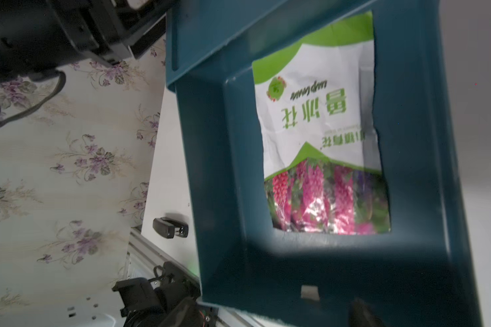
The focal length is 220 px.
Question: What is the current distance between the fingertips and the seed bags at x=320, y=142? [m] Digits only.
Answer: 0.122

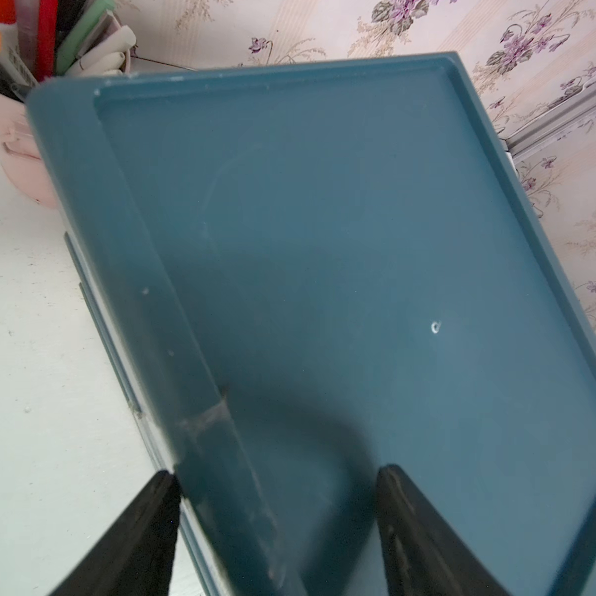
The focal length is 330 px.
Question: What is the current distance between the fingertips and the pink pen cup at x=25, y=168? [m] Digits only.
Answer: 0.261

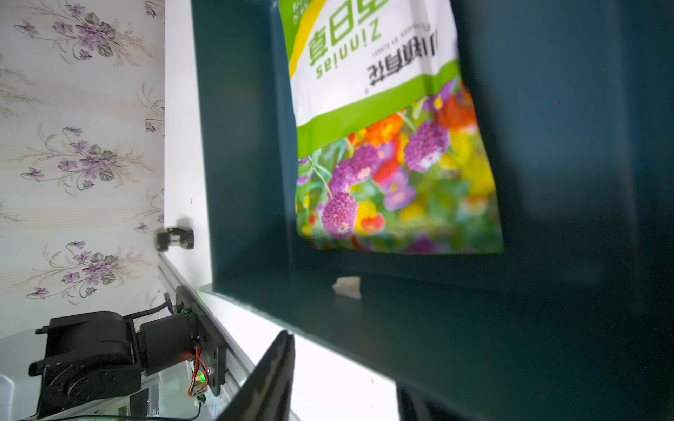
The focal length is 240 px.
Question: What is the current distance between the fingertips and the green-topped seed bag at x=387, y=146? [m] Digits only.
Answer: 0.084

